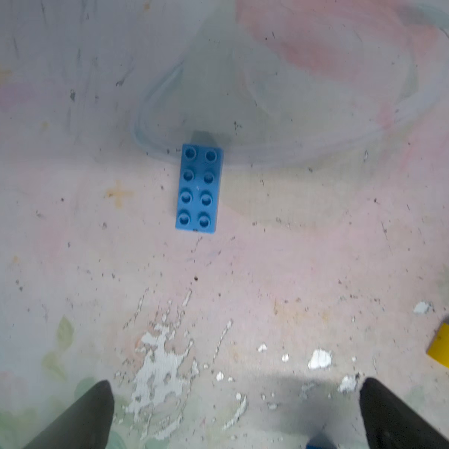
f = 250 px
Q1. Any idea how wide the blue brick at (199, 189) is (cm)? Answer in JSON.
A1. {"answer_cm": 3.2}

